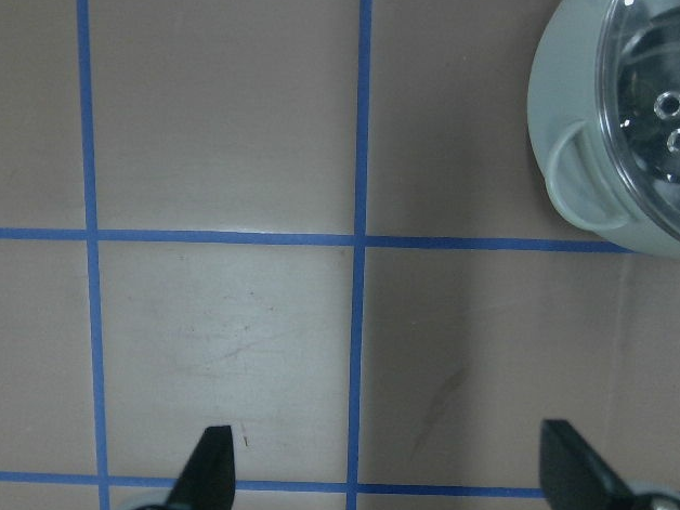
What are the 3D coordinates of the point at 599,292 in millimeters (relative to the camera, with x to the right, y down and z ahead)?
(232, 34, 447)

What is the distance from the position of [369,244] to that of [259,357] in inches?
5.74

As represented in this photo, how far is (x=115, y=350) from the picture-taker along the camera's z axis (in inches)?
18.29

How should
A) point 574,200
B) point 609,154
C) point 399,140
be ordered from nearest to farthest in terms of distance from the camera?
point 609,154 < point 574,200 < point 399,140

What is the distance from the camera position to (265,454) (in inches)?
18.75

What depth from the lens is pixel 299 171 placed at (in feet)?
1.435

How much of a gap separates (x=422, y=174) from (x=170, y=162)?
0.220m

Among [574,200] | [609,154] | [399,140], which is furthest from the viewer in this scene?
[399,140]

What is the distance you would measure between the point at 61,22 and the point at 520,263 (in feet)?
1.461

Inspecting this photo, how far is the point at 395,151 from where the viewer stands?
1.422 ft

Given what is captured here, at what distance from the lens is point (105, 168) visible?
0.441 m

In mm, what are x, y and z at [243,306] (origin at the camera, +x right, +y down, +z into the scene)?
(-88, 47, 456)

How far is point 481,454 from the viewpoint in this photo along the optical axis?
47.2 centimetres

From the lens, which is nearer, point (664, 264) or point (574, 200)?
point (574, 200)

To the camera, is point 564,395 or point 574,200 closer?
point 574,200

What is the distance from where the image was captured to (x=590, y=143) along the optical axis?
313mm

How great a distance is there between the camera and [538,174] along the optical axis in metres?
0.434

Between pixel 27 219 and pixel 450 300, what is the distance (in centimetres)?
38.5

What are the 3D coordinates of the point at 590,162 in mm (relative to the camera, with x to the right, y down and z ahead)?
(161, -59, 321)

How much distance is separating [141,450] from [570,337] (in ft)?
1.357

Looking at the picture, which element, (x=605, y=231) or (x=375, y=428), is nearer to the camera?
(x=605, y=231)

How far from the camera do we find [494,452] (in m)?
0.471

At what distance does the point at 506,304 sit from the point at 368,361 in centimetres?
13.4
